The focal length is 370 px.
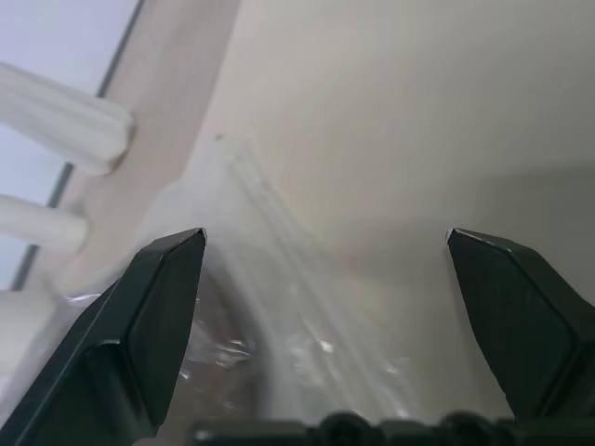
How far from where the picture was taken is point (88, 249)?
336 millimetres

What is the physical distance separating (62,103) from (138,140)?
0.067 metres

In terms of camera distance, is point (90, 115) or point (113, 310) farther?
point (90, 115)

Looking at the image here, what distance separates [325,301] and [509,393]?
0.053m

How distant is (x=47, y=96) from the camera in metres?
0.305

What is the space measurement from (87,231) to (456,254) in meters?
0.353

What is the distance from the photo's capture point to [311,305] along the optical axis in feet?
0.374

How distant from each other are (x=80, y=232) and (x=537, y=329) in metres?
0.374

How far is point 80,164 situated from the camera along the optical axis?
0.348 m

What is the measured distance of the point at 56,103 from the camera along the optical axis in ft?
1.018

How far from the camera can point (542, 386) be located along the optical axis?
0.212ft

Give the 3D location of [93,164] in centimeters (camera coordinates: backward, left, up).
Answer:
(-34.8, 19.5, 5.8)

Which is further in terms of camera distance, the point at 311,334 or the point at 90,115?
the point at 90,115

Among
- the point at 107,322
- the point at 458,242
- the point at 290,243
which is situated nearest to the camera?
the point at 107,322

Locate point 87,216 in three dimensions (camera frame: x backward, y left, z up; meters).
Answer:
(-0.375, 0.216, 0.009)

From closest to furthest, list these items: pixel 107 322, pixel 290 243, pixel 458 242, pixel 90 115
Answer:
pixel 107 322, pixel 458 242, pixel 290 243, pixel 90 115

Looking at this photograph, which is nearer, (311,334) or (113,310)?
(113,310)

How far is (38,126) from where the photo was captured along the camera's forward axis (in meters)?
0.311

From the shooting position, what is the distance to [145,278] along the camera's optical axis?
2.71 inches

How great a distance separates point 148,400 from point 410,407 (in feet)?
0.197

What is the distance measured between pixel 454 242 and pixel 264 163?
9.4cm

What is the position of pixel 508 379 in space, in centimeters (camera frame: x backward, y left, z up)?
(-7.3, -4.3, -3.1)

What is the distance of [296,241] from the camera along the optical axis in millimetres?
131
